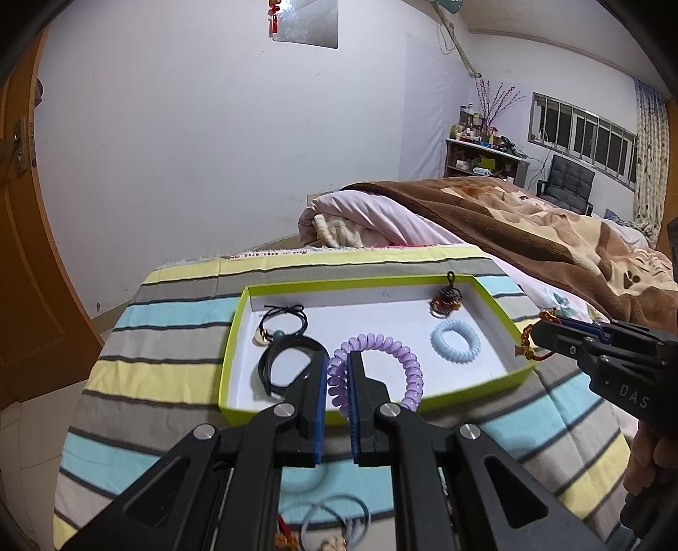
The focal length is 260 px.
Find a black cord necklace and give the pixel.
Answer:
(283, 322)

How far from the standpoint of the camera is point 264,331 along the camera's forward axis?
250 mm

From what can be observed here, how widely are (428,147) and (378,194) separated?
1.616m

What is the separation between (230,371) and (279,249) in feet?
4.165

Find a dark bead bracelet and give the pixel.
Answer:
(443, 301)

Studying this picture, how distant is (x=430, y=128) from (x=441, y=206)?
1642mm

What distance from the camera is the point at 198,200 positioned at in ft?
3.284

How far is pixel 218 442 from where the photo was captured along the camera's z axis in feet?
0.197

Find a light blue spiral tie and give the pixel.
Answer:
(456, 340)

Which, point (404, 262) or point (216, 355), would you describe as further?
point (404, 262)

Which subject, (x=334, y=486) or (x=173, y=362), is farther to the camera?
(x=173, y=362)

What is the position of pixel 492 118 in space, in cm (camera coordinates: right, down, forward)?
(151.3, -166.8, 175.1)

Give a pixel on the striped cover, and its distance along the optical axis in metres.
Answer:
(170, 373), 0.210 metres

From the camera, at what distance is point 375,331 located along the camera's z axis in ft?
0.877

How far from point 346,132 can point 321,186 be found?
362 millimetres

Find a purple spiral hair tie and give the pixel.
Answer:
(407, 360)

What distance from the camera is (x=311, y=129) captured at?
116.1cm

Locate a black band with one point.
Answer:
(267, 363)

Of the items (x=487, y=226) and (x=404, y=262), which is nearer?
(x=404, y=262)

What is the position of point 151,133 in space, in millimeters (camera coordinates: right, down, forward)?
(-735, -632, 706)

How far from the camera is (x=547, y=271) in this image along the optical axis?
48.2 centimetres

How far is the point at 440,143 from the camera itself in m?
1.881

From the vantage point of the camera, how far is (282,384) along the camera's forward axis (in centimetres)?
21.1
